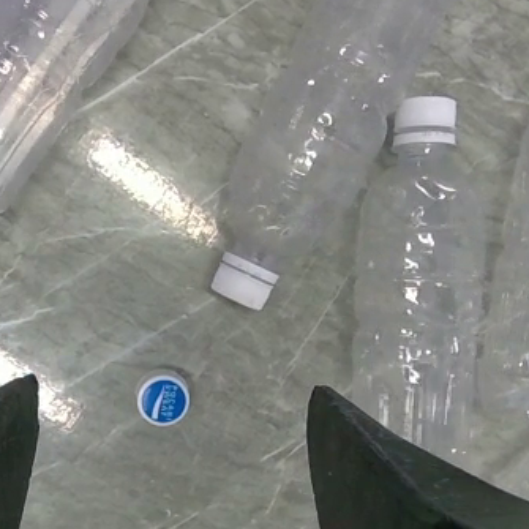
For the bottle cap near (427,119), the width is 31 mm.
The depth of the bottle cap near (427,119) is 308 mm.
